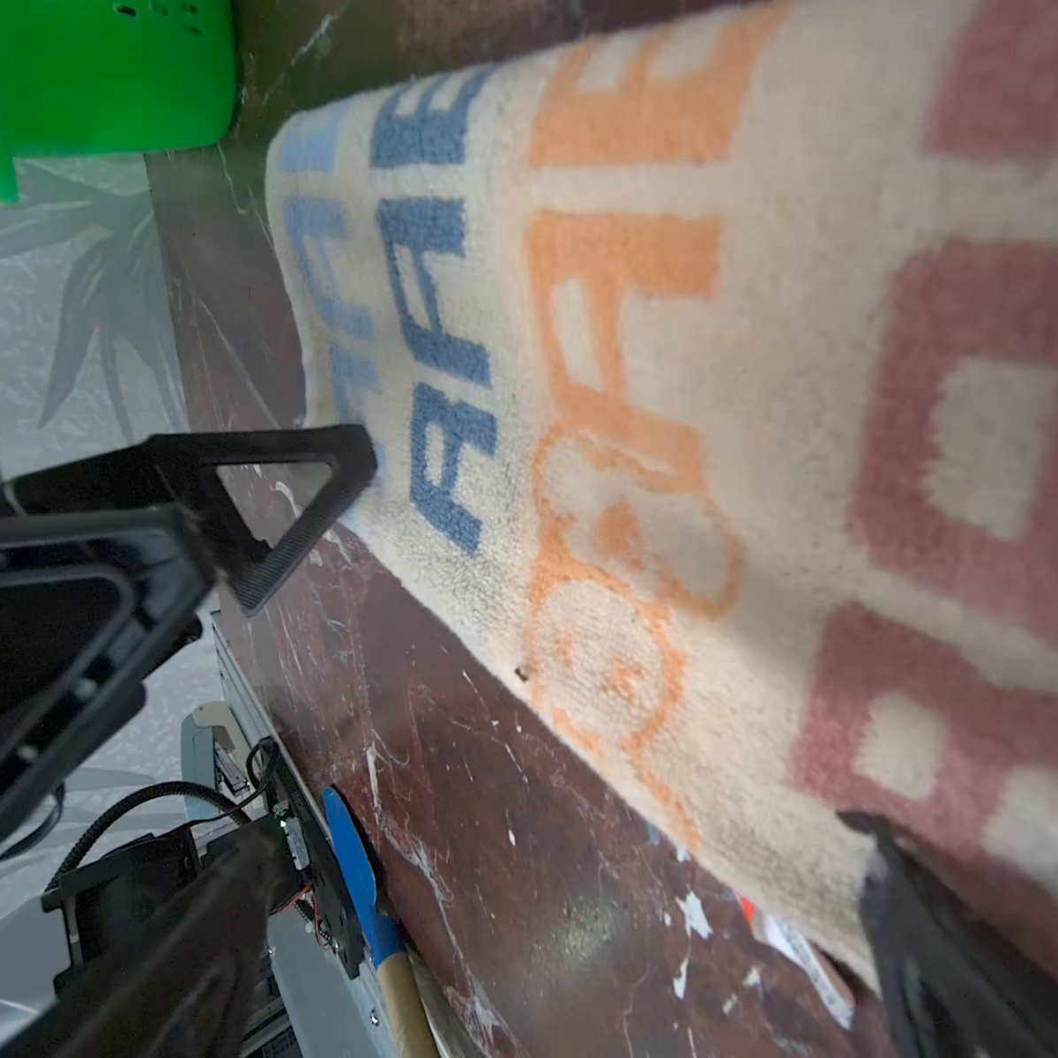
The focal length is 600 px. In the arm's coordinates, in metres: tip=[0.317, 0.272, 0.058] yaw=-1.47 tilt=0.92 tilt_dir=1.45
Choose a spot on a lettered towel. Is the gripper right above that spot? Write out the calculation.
Lettered towel: at (870, 350)
Going straight down, the gripper lands at: (685, 781)
Error right in the picture ≈ 0.025 m
Error up in the picture ≈ 0.074 m
Picture right, in the arm's axes = (cos(yaw), sin(yaw)) = (cos(-1.47), sin(-1.47)) = (0.101, -0.995)
Picture up, in the arm's axes = (-sin(yaw), cos(yaw)) = (0.995, 0.101)
Move = error right × picture right + error up × picture up = 0.025 × (0.101, -0.995) + 0.074 × (0.995, 0.101) = (0.076, -0.017) m
New position = tip + move = (0.317, 0.272) + (0.076, -0.017) = (0.393, 0.255) m
Distance to move = √(0.076² + (-0.017)²) = 0.078 m
Lined up (within 0.02 m)? 0.078 ≥ 0.02, so no
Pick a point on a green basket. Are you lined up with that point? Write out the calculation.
Green basket: at (82, 75)
Going straight down, the gripper lands at: (685, 781)
Error right in the picture ≈ -0.265 m
Error up in the picture ≈ 0.166 m
Picture right, in the arm's axes = (cos(yaw), sin(yaw)) = (cos(-1.47), sin(-1.47)) = (0.101, -0.995)
Picture up, in the arm's axes = (-sin(yaw), cos(yaw)) = (0.995, 0.101)
Move = error right × picture right + error up × picture up = -0.265 × (0.101, -0.995) + 0.166 × (0.995, 0.101) = (0.138, 0.280) m
New position = tip + move = (0.317, 0.272) + (0.138, 0.280) = (0.455, 0.552) m
Distance to move = √(0.138² + 0.280²) = 0.312 m
Lined up (within 0.02 m)? 0.312 ≥ 0.02, so no
